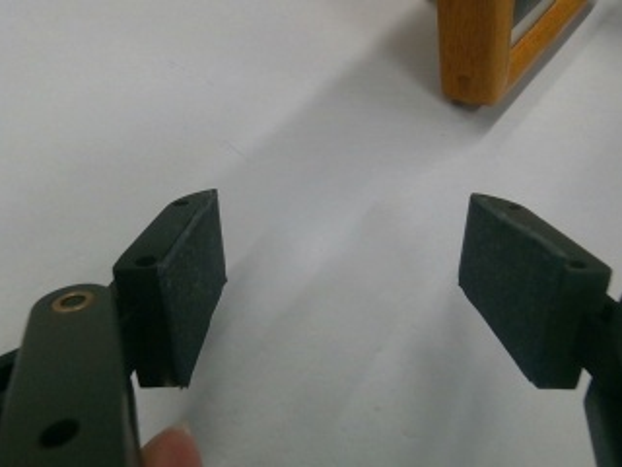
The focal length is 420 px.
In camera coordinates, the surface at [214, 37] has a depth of 167 millimeters.
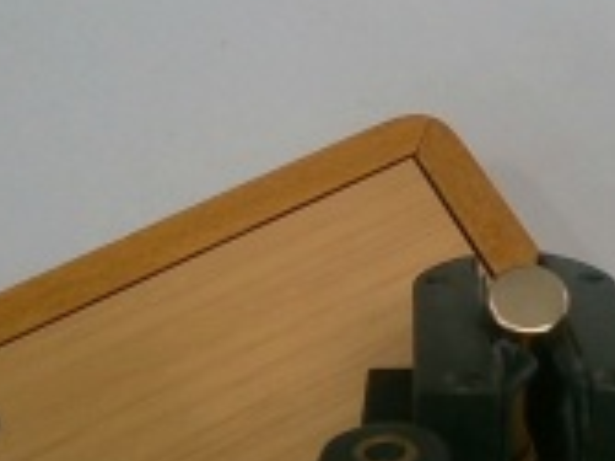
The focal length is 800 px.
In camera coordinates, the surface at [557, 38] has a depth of 175 millimeters.
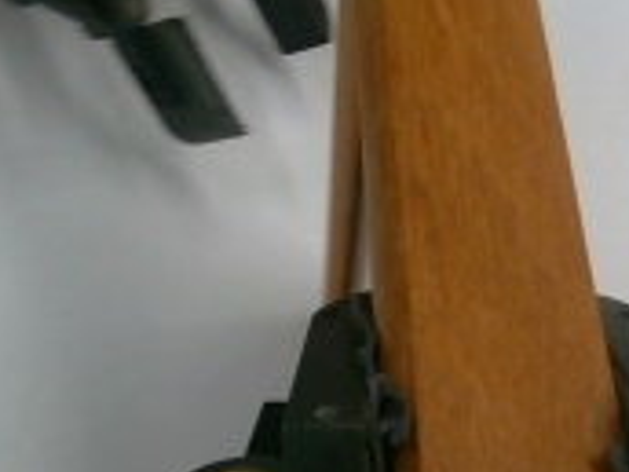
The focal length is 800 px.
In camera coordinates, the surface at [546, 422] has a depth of 75 millimeters.
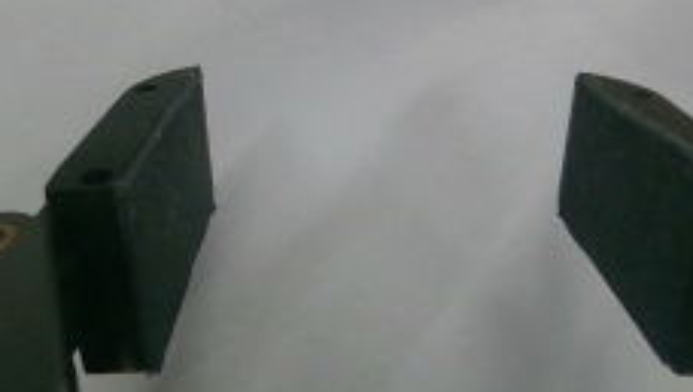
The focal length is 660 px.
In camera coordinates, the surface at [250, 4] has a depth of 138 millimeters.
